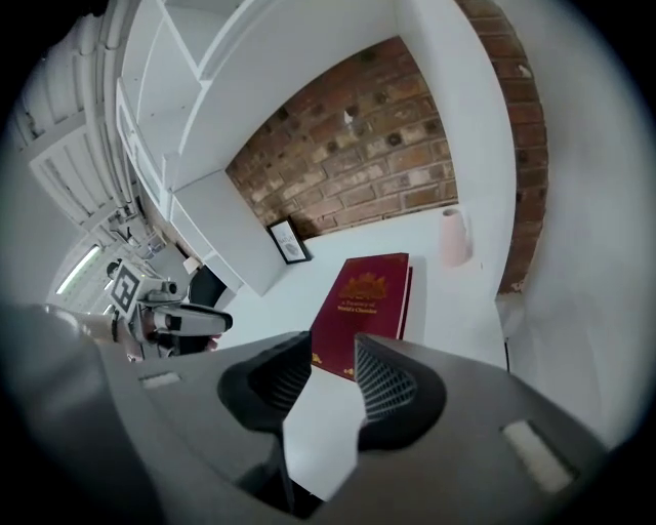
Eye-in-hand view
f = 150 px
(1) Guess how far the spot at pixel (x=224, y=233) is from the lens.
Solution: 500 mm
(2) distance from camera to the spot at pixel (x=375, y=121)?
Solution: 319 mm
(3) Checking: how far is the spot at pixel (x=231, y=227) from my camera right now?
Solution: 522 mm
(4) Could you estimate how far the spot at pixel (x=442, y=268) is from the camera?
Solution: 309 mm
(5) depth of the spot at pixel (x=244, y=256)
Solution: 558 mm
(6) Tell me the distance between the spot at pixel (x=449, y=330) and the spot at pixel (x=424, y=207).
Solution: 361 mm
